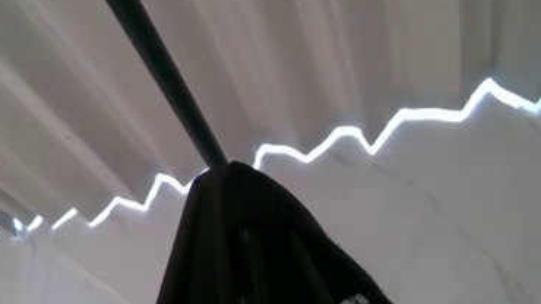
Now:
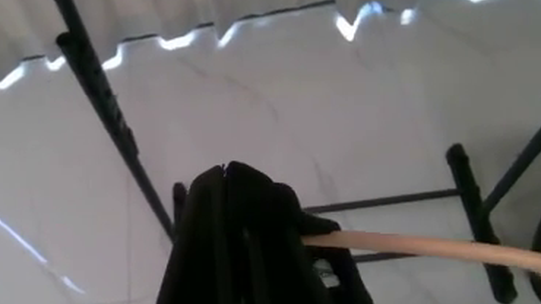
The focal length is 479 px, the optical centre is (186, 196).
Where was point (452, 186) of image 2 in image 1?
out of view
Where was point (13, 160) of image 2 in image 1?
[154, 268]
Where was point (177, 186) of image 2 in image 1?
out of view
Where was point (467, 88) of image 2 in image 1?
out of view
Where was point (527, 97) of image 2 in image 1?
out of view
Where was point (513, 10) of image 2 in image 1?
out of view
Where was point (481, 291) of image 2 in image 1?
out of view
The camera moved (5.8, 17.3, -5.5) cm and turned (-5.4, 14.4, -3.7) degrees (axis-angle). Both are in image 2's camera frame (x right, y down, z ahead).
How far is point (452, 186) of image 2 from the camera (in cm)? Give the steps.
Same point in image 1: out of view, so can't triangulate
Depth ≈ 119.8 cm
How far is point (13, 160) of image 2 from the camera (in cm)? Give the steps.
Same point in image 1: (154, 268)
Lens distortion: small
Without the rotation = (154, 268) rotated by (5.4, -14.4, 3.7) degrees = (26, 218)
Shift in y = 218 - 160 = 58 px
Pixels from centre = 218 - 196 = 22 px
Depth = (focal length · move down - pixels from centre · move ahead) / shift = (479 · 17.3 - 22 · (-5.5)) / 58 = (8286.7 - (-121)) / 58 = 8407.7 / 58 = 145.0 cm
